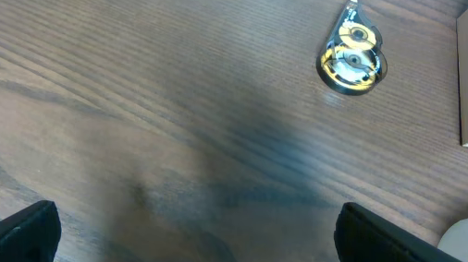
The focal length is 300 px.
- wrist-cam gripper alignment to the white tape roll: Right 14 centimetres / down 6 centimetres.
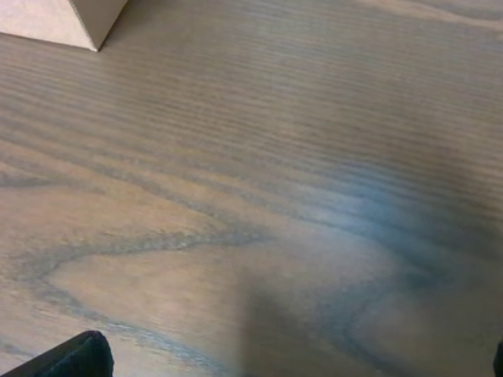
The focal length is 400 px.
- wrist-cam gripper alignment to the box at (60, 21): Left 14 centimetres / up 8 centimetres.
